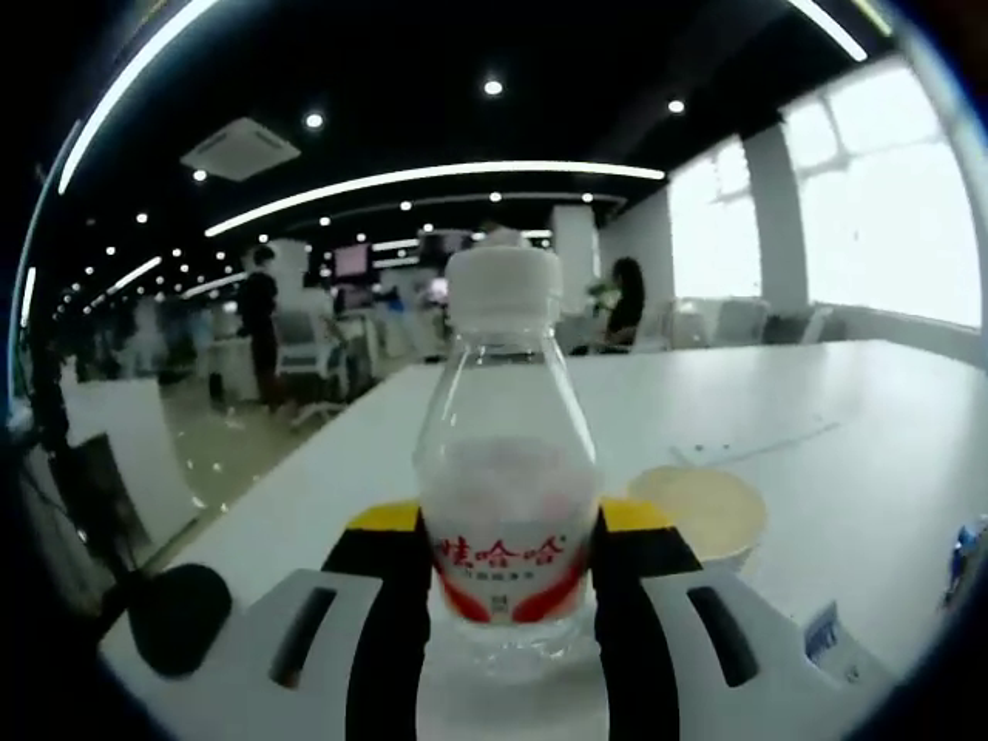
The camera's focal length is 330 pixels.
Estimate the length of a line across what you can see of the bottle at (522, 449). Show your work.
Real size ≈ 4.7 cm
Opposite edges: (415, 465), (589, 440)
Apparent size = √((589 − 415)² + (465 − 440)²) = 176 px
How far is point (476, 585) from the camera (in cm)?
7.7
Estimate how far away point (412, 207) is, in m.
4.80
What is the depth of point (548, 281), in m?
0.09
